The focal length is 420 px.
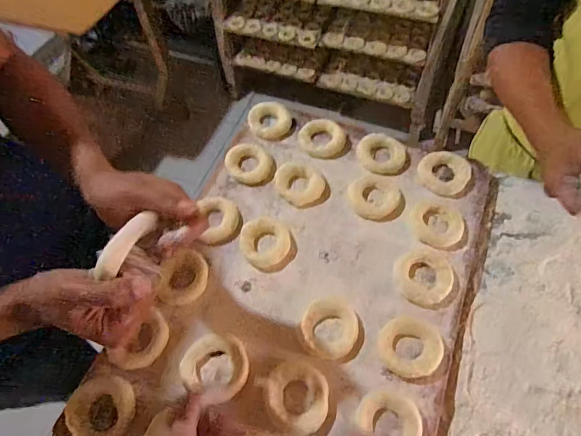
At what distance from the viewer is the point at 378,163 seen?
68.1 cm

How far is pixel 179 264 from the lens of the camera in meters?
0.59

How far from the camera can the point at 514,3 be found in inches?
50.80

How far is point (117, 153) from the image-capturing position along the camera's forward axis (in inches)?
71.78

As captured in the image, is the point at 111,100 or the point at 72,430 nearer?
the point at 72,430

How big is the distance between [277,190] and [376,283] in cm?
21.0

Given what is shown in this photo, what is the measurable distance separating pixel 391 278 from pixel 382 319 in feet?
0.20

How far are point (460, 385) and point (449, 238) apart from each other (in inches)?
7.94

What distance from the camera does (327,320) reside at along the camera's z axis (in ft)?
1.82

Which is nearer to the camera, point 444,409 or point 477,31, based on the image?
point 444,409

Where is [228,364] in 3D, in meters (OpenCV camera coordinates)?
(-0.078, 0.183, 0.530)

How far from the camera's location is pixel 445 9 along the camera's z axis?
1392 millimetres

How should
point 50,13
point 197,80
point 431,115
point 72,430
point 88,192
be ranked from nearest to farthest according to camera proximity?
1. point 88,192
2. point 72,430
3. point 50,13
4. point 431,115
5. point 197,80

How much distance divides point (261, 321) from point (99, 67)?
153.4 cm

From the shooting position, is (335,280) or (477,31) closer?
(335,280)

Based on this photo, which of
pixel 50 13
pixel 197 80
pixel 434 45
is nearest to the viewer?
pixel 50 13

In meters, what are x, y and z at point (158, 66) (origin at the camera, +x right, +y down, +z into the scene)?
(-0.599, -0.687, 1.916)

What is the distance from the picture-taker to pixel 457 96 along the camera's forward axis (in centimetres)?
162.4

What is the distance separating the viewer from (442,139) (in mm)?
1734

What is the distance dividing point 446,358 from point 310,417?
0.617 feet

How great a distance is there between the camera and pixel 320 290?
58.7 cm

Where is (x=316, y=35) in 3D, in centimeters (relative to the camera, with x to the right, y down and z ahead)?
(10.2, -72.3, 167.9)

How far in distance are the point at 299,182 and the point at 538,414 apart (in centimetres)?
44.0
